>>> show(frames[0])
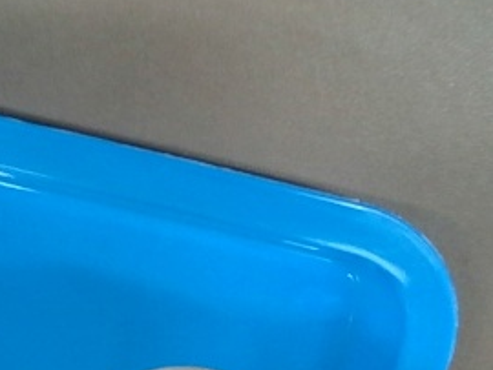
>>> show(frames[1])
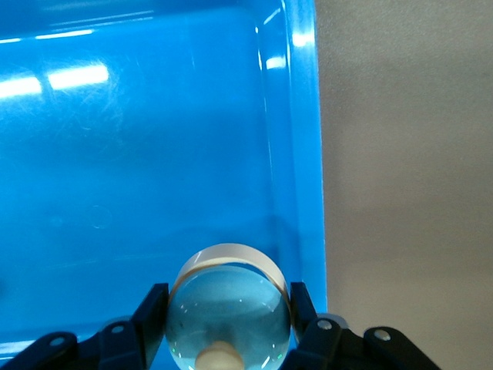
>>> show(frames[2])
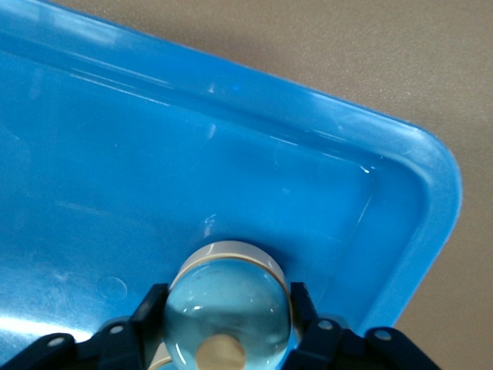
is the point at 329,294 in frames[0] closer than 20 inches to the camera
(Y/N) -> Y
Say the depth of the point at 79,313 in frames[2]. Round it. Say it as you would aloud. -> seven inches
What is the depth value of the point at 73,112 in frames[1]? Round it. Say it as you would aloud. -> seven inches
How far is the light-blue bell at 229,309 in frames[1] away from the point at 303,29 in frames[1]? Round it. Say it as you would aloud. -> five inches
